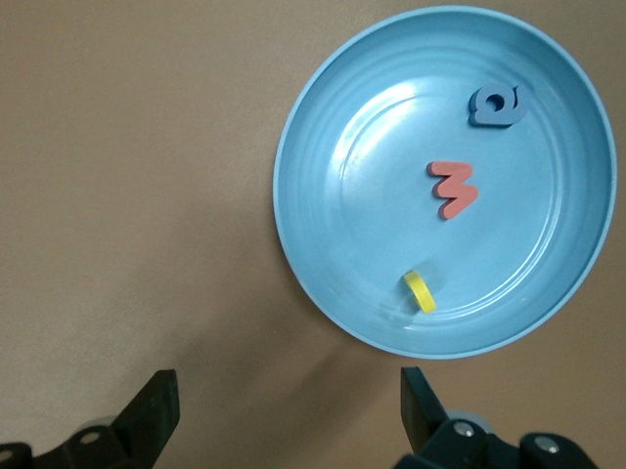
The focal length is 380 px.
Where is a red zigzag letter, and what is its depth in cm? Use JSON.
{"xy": [451, 188], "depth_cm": 22.7}
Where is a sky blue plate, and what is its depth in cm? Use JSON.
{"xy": [381, 111], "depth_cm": 22.7}
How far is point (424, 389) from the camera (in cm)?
12.8
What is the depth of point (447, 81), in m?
0.226
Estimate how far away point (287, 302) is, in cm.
24.1
